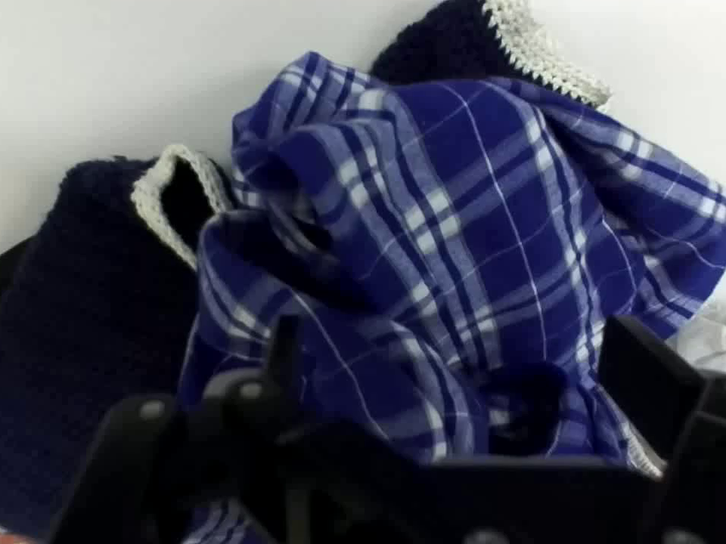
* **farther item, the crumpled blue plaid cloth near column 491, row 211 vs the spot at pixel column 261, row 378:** the crumpled blue plaid cloth near column 491, row 211
